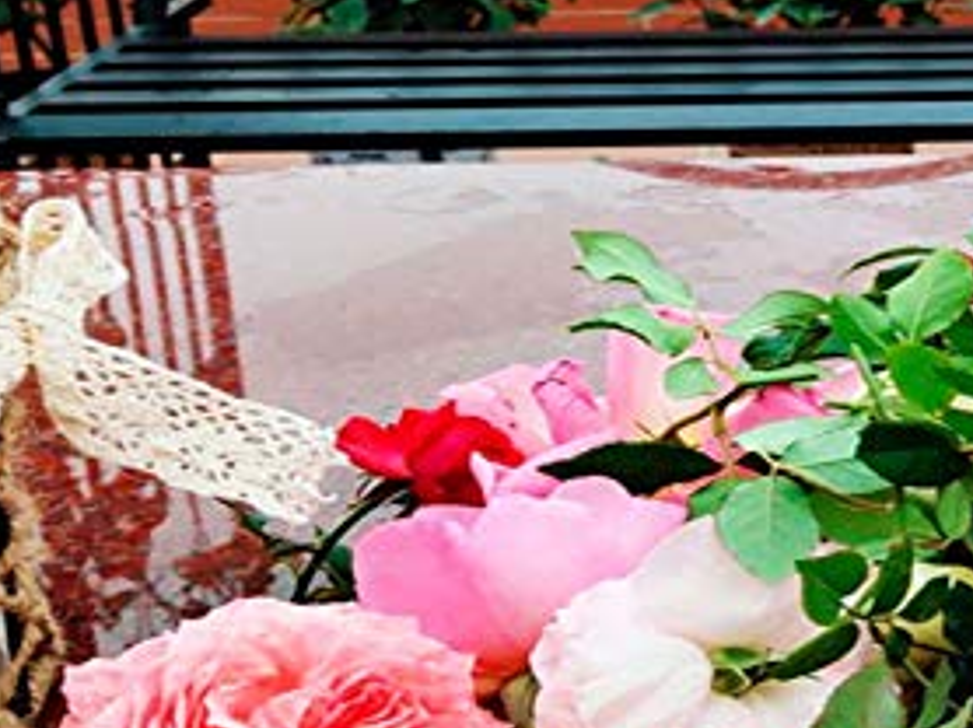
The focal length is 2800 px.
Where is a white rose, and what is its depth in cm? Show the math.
Location: (670, 659)
Edges: (537, 698), (869, 649)
Size in pixels = sqrt((869 - 537)^2 + (698 - 649)^2) = 336 px
True size ≈ 7.3 cm
Distance = focal length * true size / size in pixels = 2800 * 7.3 / 336 = 60.8 cm
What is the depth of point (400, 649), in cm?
62.1
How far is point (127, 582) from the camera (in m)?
0.70
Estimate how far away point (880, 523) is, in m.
0.61
